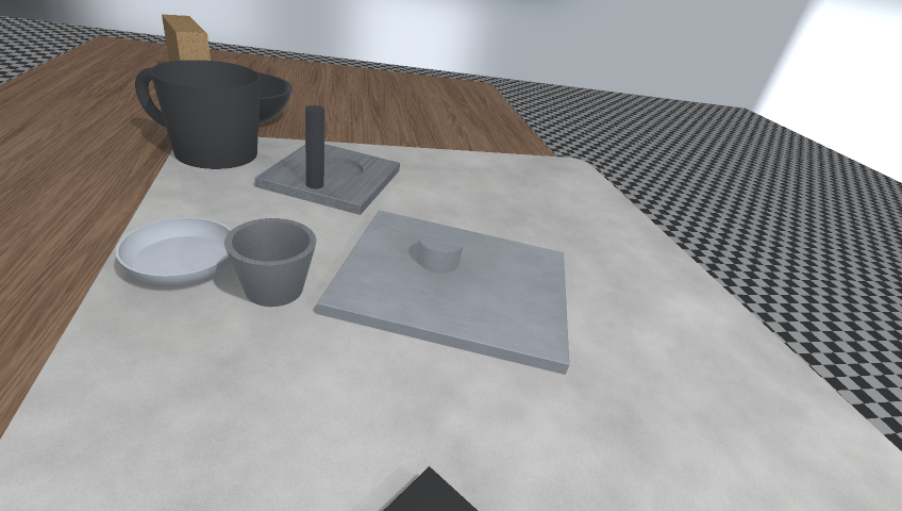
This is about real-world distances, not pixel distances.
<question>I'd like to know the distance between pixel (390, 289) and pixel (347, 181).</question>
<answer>14.7 cm</answer>
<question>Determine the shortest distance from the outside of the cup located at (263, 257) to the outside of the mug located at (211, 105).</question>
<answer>14.4 cm</answer>
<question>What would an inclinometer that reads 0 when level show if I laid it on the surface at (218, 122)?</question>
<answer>84°</answer>
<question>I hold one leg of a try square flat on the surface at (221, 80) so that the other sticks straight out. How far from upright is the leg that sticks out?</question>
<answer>85°</answer>
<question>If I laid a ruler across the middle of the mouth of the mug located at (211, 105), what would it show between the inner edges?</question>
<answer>7.8 cm</answer>
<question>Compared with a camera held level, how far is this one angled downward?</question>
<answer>33°</answer>
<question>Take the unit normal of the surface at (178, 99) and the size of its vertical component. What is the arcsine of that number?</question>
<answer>5°</answer>
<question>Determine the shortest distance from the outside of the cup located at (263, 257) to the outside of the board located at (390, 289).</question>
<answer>1.3 cm</answer>
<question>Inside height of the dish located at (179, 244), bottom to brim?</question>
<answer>1.1 cm</answer>
